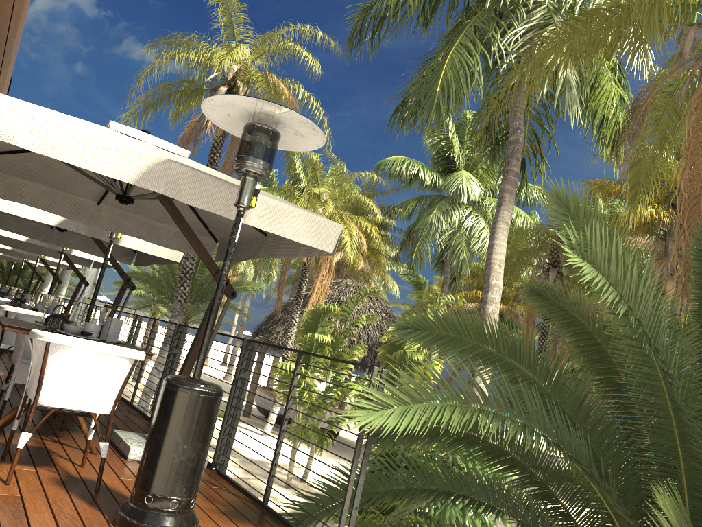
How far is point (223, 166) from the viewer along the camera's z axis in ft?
57.0

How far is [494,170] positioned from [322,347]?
18303 mm

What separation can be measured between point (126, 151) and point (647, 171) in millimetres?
8134

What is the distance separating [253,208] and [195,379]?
1187 mm

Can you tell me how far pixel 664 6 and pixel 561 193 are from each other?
6.28 feet

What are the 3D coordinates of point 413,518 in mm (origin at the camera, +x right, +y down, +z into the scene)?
(879, 3771, 8607)

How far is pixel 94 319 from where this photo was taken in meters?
4.31

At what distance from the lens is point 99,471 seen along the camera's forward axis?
3333 mm

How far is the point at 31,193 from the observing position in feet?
17.2

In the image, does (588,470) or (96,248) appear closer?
(588,470)

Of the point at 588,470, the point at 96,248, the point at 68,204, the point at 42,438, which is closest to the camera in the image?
the point at 588,470

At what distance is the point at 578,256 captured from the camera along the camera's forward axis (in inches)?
115

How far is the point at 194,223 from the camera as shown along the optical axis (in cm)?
580

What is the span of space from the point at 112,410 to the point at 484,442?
9.12 feet

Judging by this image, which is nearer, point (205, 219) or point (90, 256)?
point (205, 219)

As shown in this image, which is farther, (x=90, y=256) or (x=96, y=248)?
(x=90, y=256)

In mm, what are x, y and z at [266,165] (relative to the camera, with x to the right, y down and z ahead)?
(-451, -462, 3239)

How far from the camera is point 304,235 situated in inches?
156

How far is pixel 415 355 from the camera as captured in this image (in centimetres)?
1022

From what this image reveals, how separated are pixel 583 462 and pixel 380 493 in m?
1.22

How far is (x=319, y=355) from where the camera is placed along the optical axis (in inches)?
146

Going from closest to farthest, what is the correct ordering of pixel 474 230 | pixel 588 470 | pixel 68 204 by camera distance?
pixel 588 470, pixel 68 204, pixel 474 230

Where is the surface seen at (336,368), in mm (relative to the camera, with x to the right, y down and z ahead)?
(-342, 2694, 14100)
